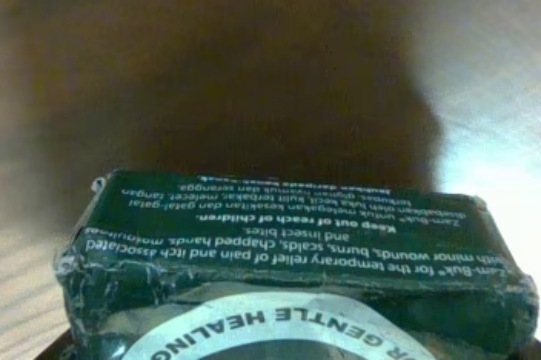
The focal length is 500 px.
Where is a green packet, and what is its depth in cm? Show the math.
Location: (297, 311)
Edges: (66, 306), (537, 306)
Size in the image = 537 - 66 = 471 px
True size ~ 6.2 cm
Depth = focal length * true size / size in the image = 500 * 6.2 / 471 = 6.6 cm
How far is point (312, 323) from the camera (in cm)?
6.3
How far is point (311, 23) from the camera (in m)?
0.083
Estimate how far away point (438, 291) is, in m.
0.063
